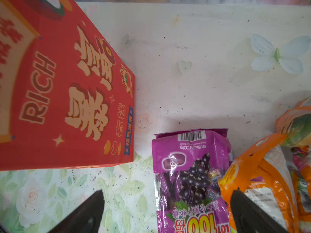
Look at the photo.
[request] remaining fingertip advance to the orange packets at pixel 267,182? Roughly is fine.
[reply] 49 millimetres
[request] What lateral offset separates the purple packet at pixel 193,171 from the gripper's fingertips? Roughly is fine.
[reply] 42 millimetres to the right
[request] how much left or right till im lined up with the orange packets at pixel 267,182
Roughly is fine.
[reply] 125 millimetres to the right
